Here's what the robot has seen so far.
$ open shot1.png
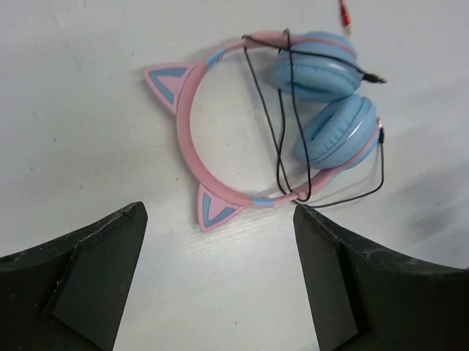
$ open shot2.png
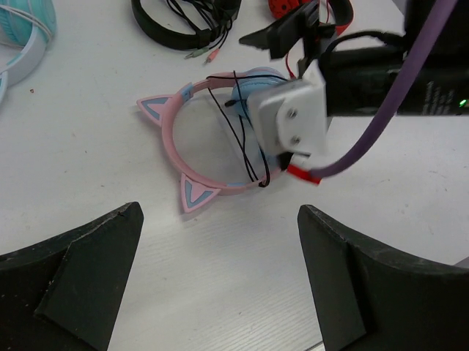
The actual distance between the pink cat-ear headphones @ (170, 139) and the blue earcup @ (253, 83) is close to 137 mm.
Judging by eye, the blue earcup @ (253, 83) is 396 mm from the camera.
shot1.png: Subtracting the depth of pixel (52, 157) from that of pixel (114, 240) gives -165 mm.
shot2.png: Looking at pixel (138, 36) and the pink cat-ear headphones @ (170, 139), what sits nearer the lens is the pink cat-ear headphones @ (170, 139).
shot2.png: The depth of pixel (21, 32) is 368 mm.
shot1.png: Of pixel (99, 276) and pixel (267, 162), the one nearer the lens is pixel (99, 276).
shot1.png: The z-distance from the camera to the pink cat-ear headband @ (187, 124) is 294 mm.
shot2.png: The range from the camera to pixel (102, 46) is 439 mm.
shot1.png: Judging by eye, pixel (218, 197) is 299 mm from the camera.
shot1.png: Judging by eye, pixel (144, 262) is 301 mm from the camera.
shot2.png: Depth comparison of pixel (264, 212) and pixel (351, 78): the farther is pixel (264, 212).
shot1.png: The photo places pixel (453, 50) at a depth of 399 mm.
